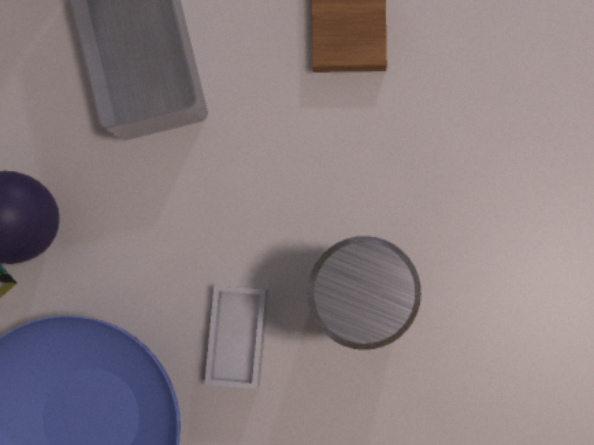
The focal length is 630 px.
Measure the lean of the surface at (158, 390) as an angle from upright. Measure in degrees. 51
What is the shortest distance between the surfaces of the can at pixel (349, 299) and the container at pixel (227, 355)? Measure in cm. 3.8
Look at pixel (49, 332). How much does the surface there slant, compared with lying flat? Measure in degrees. 52
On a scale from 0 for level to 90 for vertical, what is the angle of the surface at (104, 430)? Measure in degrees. 0
